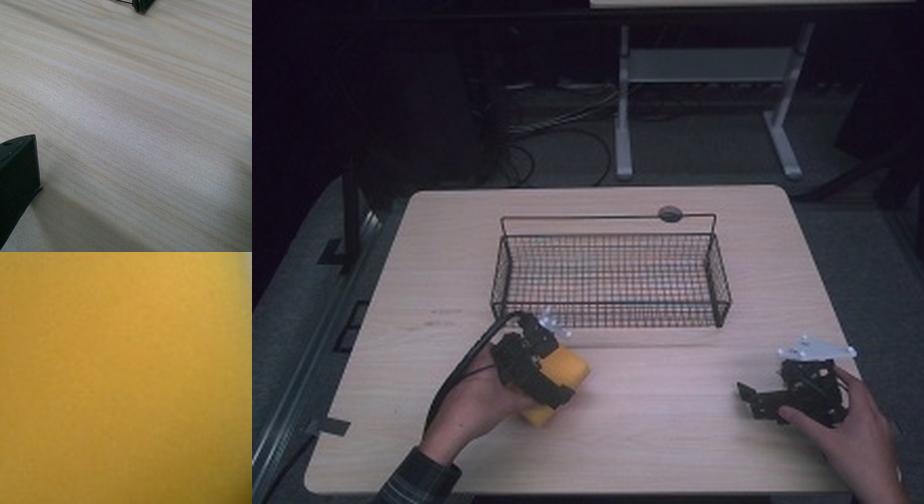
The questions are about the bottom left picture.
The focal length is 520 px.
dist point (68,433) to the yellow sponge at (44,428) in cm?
0.3 centimetres
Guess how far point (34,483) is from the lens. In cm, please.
7.3 centimetres
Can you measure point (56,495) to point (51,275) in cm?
3.1 centimetres
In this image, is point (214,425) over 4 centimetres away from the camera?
yes
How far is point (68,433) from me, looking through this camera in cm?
7.4 centimetres
